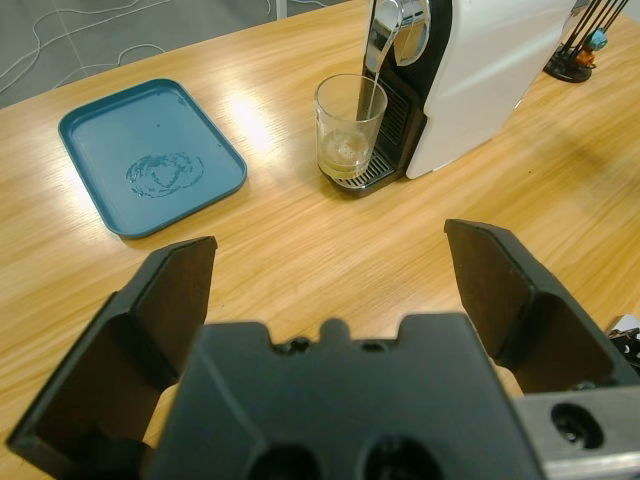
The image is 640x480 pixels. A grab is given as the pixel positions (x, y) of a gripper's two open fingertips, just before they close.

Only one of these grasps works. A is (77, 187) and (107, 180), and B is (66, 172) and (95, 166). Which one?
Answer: B

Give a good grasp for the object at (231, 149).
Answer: [[201, 129], [220, 121]]

